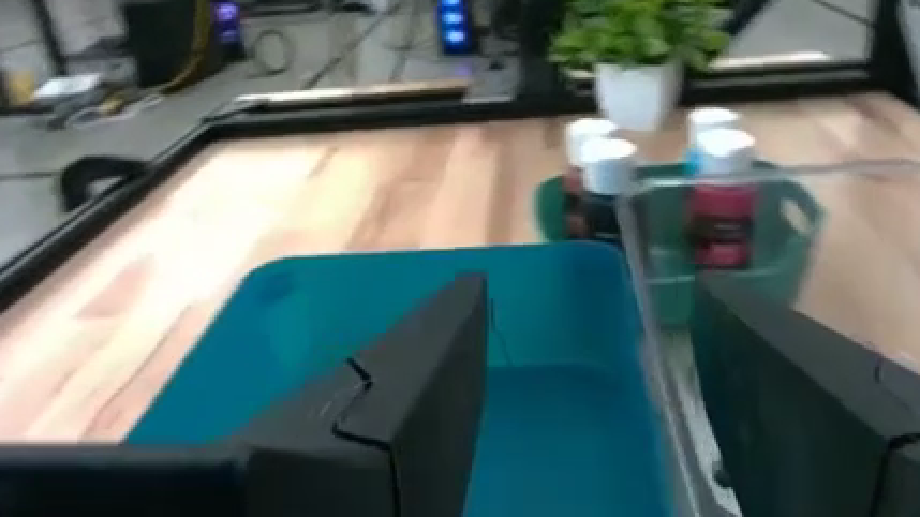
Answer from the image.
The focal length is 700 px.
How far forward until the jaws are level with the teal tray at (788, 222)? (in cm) 23.0 centimeters in the pointing direction.
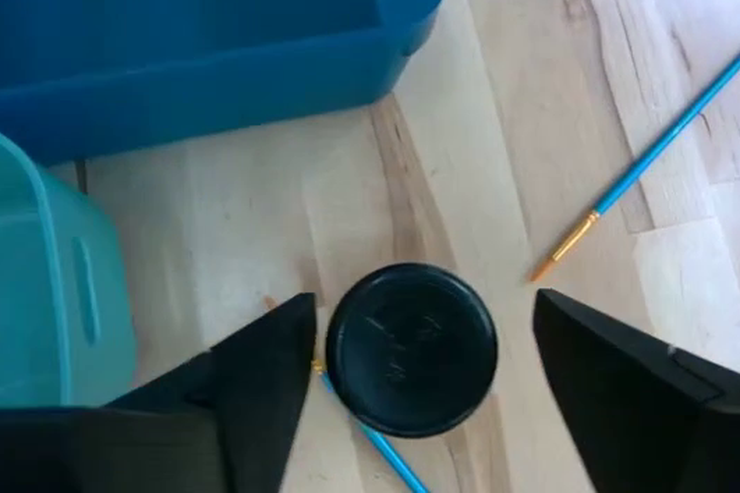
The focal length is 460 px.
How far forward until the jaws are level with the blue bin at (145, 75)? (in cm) 3.4 centimeters in the pointing direction.
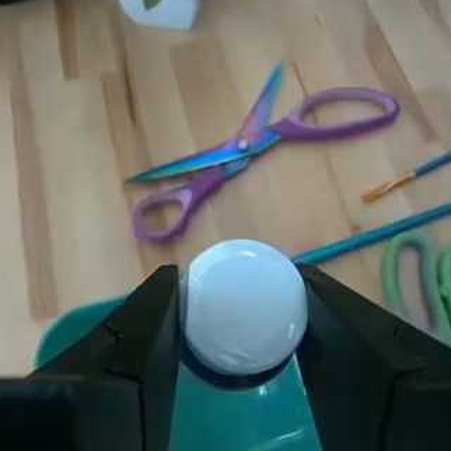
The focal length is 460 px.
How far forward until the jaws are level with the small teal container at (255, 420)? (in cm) 10.5 centimeters in the pointing direction.
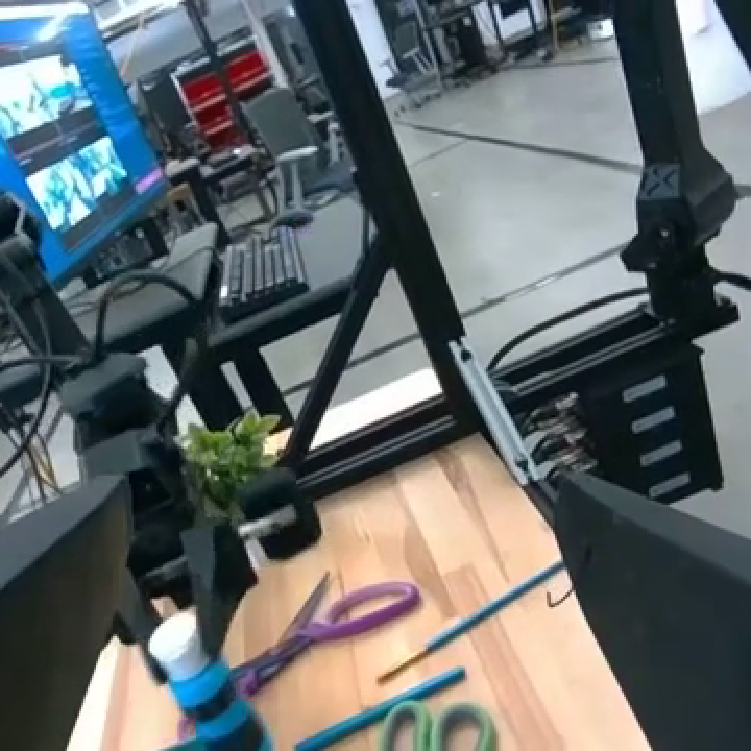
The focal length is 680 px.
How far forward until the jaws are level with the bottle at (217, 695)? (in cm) 18.7 centimeters in the pointing direction.
